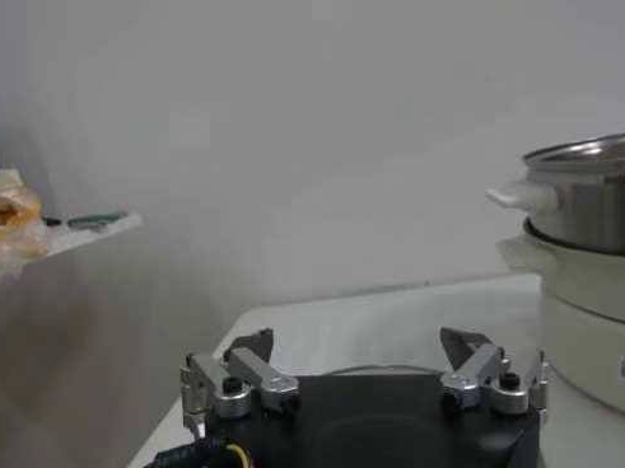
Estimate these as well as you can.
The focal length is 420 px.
(1) Distance of the surface at 313,150 from the lens?
Solution: 28.0 inches.
(2) What distance is the surface at 513,286 from the camera at?
Solution: 25.2 inches.
(3) Give me the depth of the surface at 69,155.
Solution: 30.8 inches.
(4) Quick one: depth of the surface at 399,309?
Solution: 25.2 inches.
(5) Tell me the distance from the viewpoint to the surface at 472,294.
Solution: 25.3 inches.
(6) between the surface at 504,90 and the surface at 551,380 which is further from camera
Solution: The surface at 504,90.
